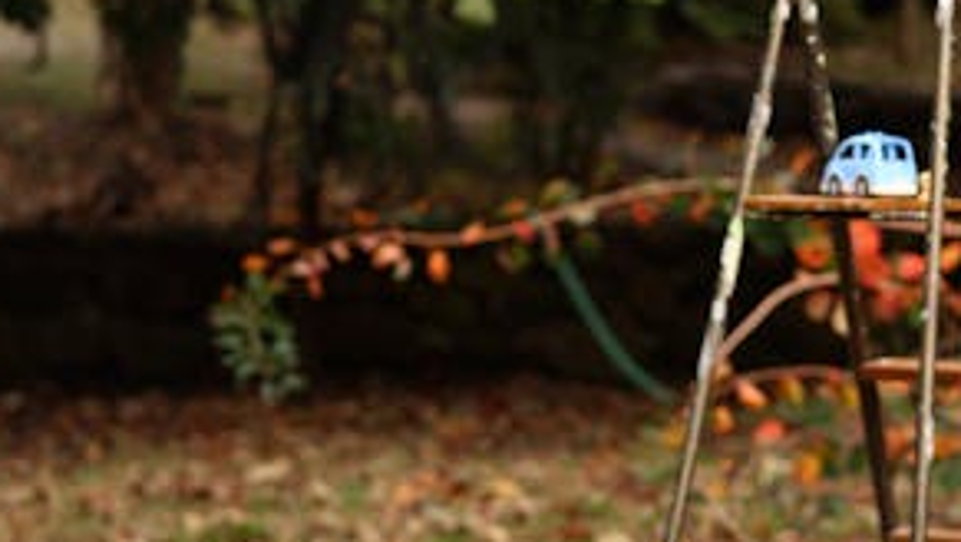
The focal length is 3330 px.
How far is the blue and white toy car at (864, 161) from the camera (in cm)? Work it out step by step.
Opposite edges: (820, 174), (919, 174)
Real size ≈ 18.2 cm
Size in the image = 919 − 820 = 99 px
Distance = focal length × real size ÷ size in the image = 3330 × 18.2 ÷ 99 = 612.2 cm
